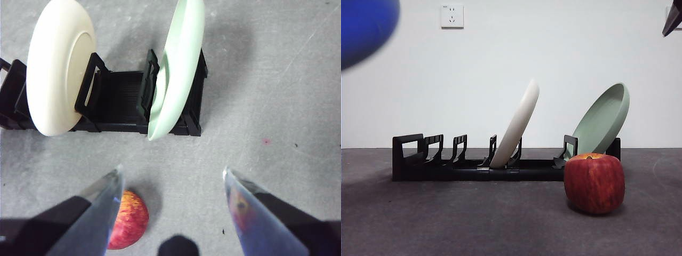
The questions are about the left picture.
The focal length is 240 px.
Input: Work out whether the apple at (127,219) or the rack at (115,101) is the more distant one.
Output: The rack.
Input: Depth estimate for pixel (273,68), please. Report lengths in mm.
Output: Approx. 372 mm.
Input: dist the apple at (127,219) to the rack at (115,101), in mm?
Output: Approx. 220 mm.
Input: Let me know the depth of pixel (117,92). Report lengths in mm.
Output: Approx. 439 mm.
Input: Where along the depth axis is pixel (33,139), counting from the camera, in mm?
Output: Approx. 454 mm.
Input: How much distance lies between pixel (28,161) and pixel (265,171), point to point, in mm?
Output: Approx. 401 mm.
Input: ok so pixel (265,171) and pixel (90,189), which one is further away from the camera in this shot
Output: Pixel (265,171).
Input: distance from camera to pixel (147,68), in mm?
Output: Approx. 356 mm.
